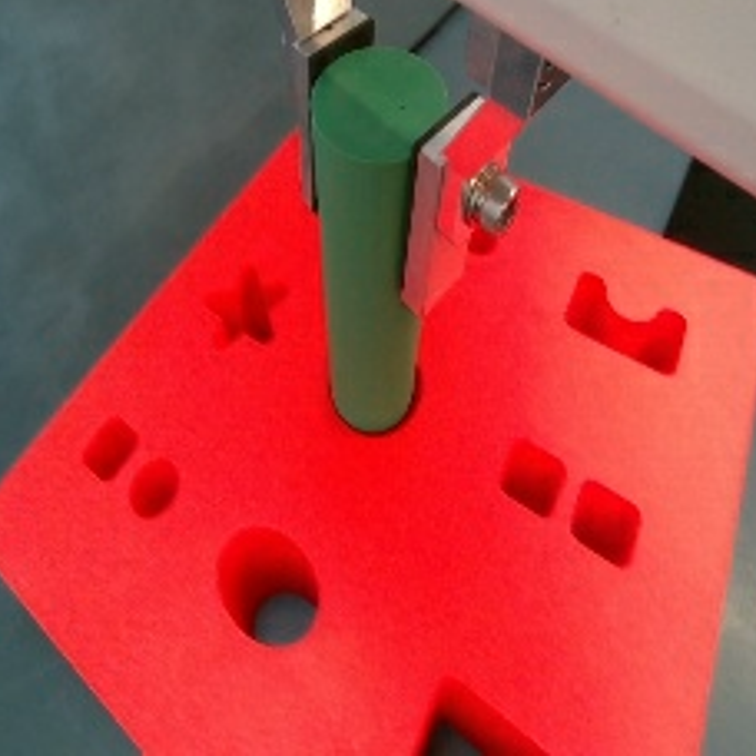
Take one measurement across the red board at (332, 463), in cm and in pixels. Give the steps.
Real size ~ 24.7 cm
Opposite edges: (53, 418), (734, 529)
Apparent size = sqrt((734 - 53)**2 + (529 - 418)**2) = 690 px
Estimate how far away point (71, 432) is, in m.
0.205
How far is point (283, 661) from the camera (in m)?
0.157
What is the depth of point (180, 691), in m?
0.156
